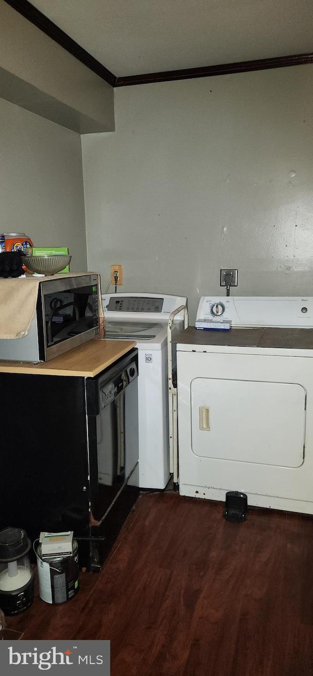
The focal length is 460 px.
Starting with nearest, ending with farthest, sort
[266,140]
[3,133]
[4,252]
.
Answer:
1. [4,252]
2. [3,133]
3. [266,140]

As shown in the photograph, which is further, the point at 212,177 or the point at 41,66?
the point at 212,177

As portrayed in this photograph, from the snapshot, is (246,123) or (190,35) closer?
(190,35)

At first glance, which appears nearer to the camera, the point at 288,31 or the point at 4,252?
the point at 4,252

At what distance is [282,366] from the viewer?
2123 mm

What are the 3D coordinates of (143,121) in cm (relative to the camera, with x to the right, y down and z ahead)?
(-8, -138, 296)

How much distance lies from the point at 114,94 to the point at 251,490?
2.54m

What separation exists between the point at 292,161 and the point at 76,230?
4.62 feet

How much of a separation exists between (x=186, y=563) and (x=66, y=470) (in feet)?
2.12

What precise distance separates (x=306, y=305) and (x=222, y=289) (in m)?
0.58

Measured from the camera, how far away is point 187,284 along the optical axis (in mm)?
3035

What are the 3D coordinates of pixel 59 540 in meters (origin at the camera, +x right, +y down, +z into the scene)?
(-0.36, 0.76, 1.74)

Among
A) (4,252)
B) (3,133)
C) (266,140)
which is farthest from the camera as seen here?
(266,140)

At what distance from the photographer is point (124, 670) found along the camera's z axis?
144 cm

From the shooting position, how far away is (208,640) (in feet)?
5.06

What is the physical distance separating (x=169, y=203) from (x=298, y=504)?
1929 mm

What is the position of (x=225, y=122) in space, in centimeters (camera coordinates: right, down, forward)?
(42, -130, 280)

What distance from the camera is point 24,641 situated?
60.4 inches

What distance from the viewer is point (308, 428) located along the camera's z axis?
215 centimetres

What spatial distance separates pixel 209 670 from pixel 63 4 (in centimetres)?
261

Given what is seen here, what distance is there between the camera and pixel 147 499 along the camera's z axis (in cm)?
241

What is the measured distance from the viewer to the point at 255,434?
2227 millimetres

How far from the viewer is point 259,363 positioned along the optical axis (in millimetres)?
2150
